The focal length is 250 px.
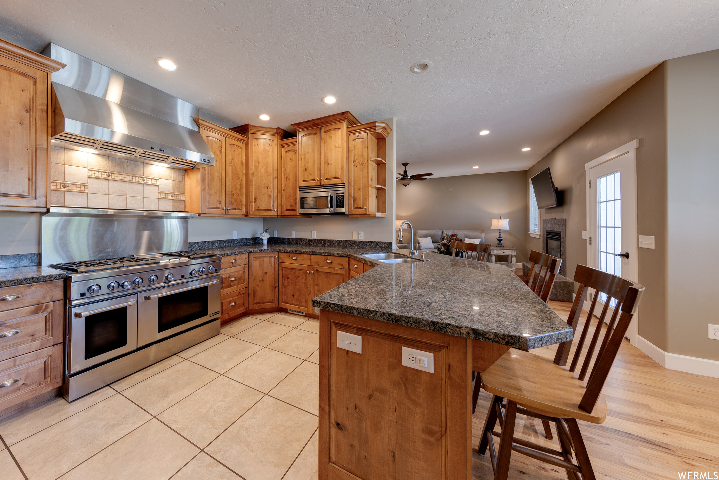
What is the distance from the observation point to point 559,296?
409cm

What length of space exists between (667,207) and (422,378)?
2.87 meters

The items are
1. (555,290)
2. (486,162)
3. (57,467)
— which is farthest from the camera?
(486,162)

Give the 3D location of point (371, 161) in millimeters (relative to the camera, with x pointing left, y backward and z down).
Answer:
(-152, -3291, -1020)

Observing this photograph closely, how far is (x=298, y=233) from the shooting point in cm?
413

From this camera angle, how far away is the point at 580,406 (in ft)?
2.92

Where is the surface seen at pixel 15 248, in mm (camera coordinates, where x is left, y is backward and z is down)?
(2712, -2004, 64)

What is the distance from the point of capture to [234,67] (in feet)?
7.53

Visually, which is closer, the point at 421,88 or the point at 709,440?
the point at 709,440

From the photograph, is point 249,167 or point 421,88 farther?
point 249,167

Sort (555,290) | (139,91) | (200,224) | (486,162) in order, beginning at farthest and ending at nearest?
(486,162) > (555,290) > (200,224) > (139,91)

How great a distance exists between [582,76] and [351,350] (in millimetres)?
3296

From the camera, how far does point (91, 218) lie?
236cm

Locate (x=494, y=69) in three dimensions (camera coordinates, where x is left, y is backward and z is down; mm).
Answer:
(-1243, -2332, -1561)

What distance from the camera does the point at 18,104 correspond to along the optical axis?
1.81m

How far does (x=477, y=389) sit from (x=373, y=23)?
8.37ft

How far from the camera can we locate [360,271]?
2957mm

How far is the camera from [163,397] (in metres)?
1.81

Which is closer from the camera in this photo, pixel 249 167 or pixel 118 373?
pixel 118 373

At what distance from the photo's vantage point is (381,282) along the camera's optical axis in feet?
4.72

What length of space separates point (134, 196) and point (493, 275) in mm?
3451

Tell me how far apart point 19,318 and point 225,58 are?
2.34 metres

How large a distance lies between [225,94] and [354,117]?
59.5 inches
